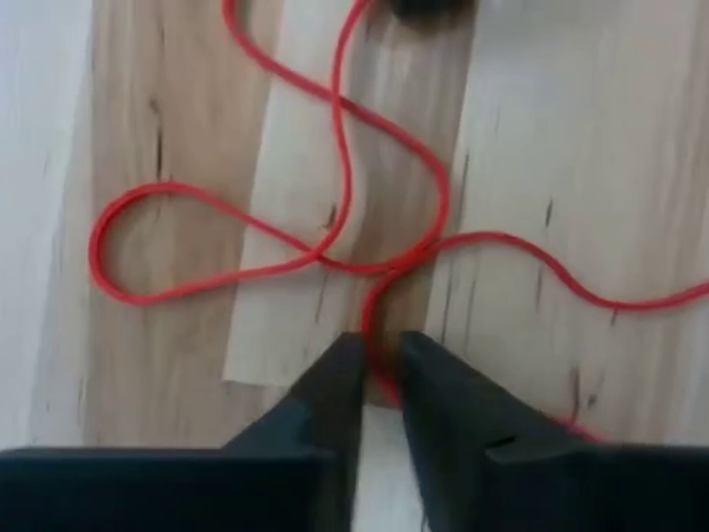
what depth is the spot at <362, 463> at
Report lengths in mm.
around 110 mm

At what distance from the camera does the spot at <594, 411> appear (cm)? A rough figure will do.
around 11 cm

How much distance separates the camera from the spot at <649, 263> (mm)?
around 110 mm

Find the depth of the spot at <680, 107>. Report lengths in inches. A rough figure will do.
around 4 in

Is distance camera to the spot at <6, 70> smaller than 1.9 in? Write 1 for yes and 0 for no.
0

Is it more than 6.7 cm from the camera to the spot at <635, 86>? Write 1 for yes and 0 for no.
1

